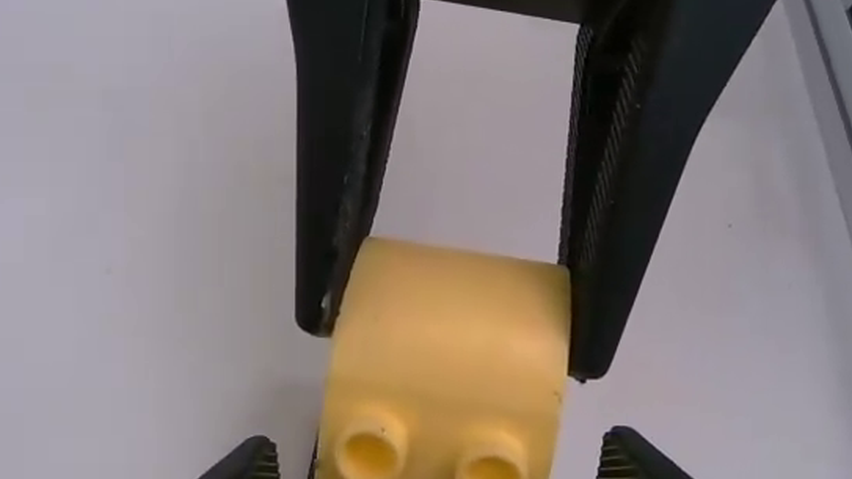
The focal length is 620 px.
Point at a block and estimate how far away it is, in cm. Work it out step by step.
Location: (441, 412)
Edges: (321, 423), (554, 456)
Apparent size = √((554 - 321)² + (456 - 423)²) = 235 px
True size ≈ 3.0 cm
Depth = focal length · true size / apparent size = 620 · 3.0 / 235 = 7.9 cm
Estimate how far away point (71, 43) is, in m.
0.26
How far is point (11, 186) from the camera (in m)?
0.22
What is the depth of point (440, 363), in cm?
7.8
